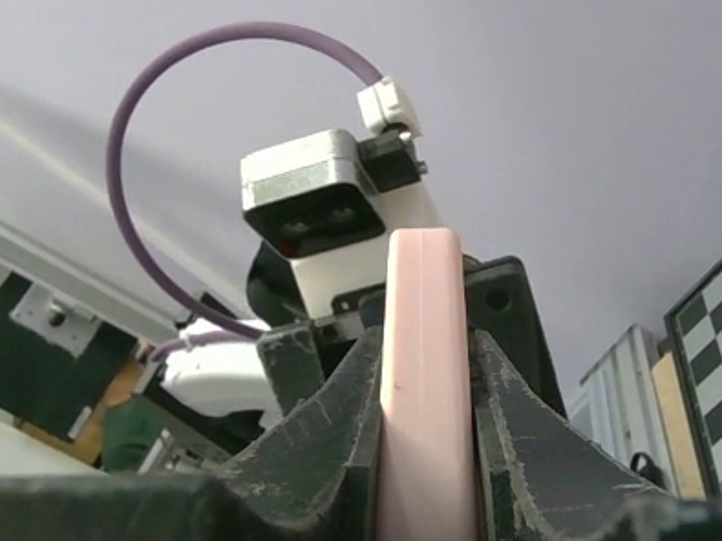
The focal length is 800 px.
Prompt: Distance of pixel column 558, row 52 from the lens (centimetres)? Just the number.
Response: 71.4

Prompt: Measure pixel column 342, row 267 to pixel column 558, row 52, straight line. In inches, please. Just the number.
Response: 19.6

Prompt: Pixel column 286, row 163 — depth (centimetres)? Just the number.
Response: 27.4

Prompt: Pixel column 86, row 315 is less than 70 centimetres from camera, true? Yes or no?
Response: no

